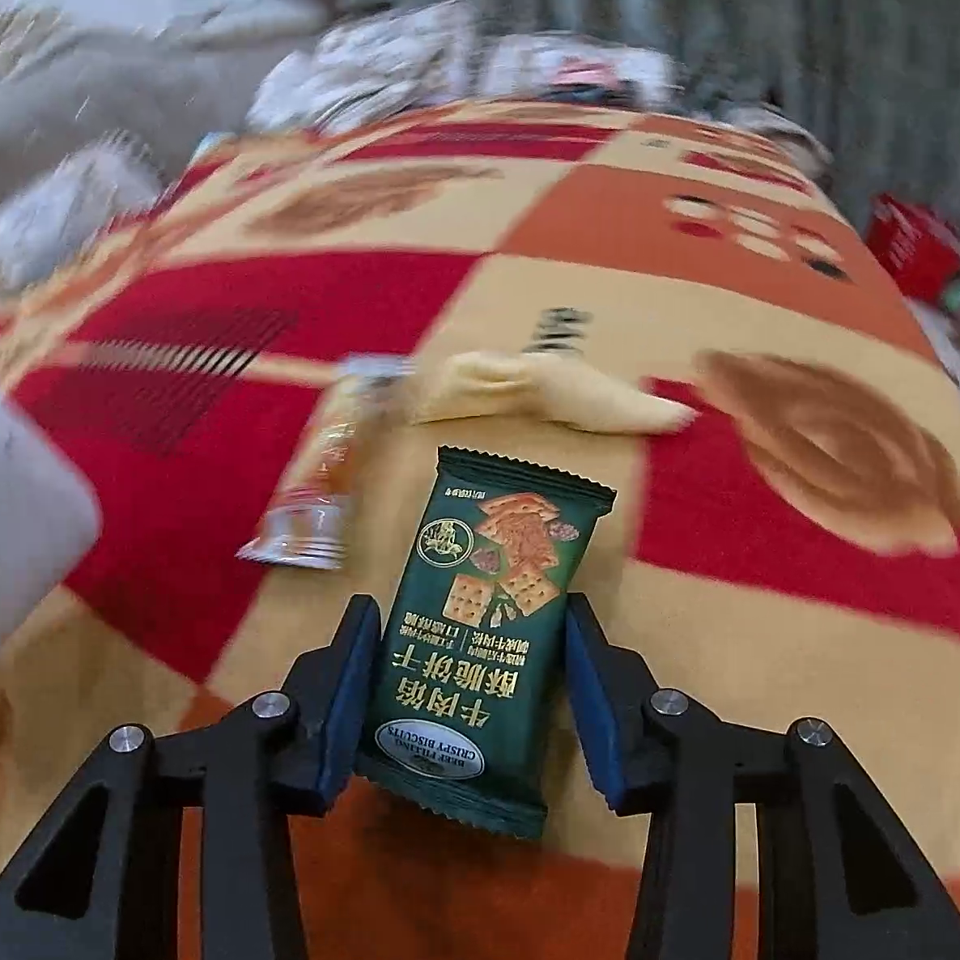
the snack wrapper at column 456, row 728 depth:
97 mm
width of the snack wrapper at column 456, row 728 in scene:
40 mm
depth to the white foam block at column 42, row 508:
104 mm
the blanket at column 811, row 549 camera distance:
132 mm
